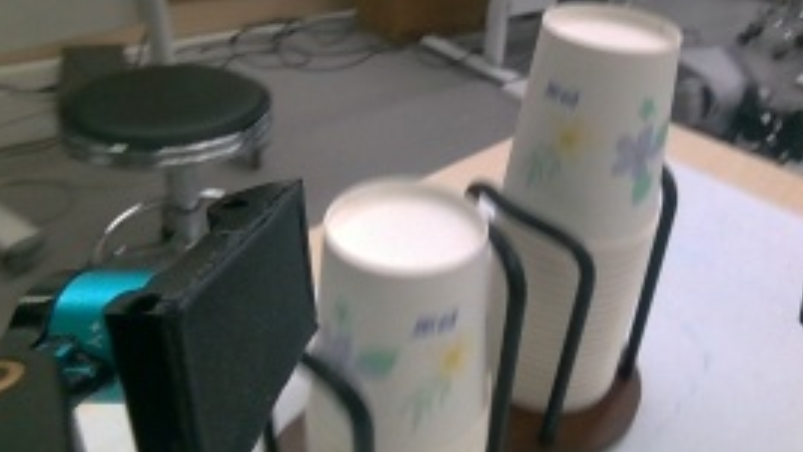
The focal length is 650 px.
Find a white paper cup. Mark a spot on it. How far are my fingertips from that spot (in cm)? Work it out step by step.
Where the fingertips would meet: pixel (556, 255), depth ≈ 11.4 cm
White paper cup: pixel (591, 136), depth ≈ 24.0 cm
Ahead = object depth − fingertip depth = 24.0 − 11.4 = 12.6 cm
Right of the fingertips ≈ 2.4 cm
Down from the fingertips ≈ -3.6 cm
Distance = √(ahead² + right² + down²) = √(12.6² + 2.4² + (-3.6)²) = 13.3 cm
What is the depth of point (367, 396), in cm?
20.9
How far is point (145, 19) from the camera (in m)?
1.622
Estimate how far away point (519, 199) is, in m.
0.265
